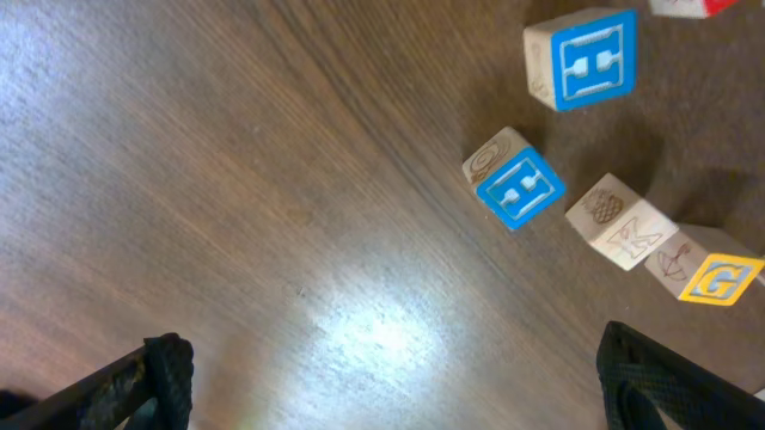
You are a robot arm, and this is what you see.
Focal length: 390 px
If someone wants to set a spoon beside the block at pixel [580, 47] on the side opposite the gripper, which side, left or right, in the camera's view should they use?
right
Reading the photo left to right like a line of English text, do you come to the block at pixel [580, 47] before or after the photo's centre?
after
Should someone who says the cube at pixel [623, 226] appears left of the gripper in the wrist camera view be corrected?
yes
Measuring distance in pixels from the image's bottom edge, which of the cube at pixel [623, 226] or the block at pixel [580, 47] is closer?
the cube
